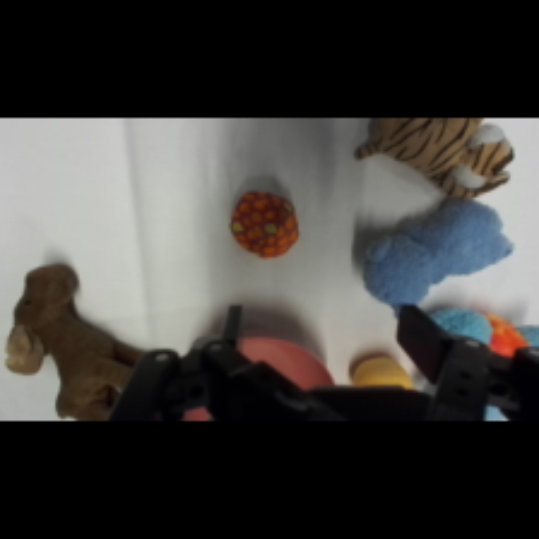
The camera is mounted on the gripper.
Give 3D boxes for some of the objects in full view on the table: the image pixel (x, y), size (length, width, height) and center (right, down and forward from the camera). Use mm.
1. orange patterned ball: [265, 224]; [64, 59, 55]; [-4, -47, 300] mm
2. blue plush toy: [460, 237]; [145, 71, 73]; [163, -20, 303] mm
3. brown plush dog: [95, 366]; [172, 97, 57]; [-223, 89, 328] mm

